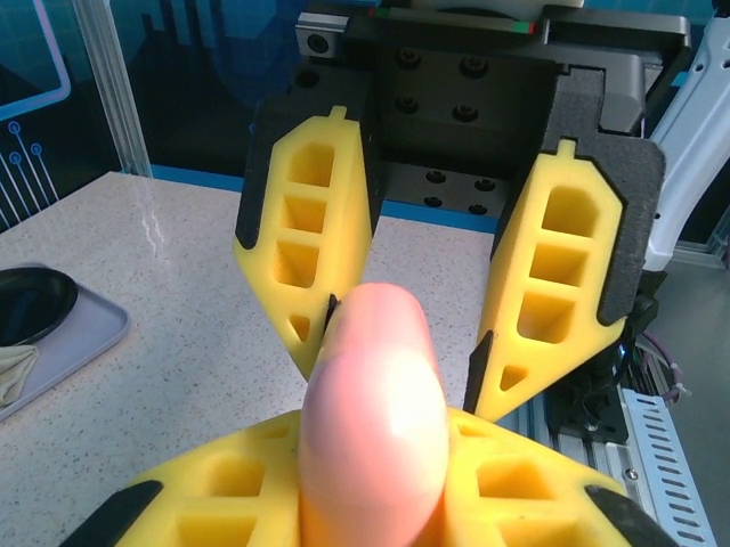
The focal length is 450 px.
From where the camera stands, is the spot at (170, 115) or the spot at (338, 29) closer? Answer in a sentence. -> The nearer one is the spot at (338, 29).
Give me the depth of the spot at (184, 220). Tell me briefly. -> About 685 millimeters from the camera.
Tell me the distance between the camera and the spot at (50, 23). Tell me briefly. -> About 663 millimeters from the camera.
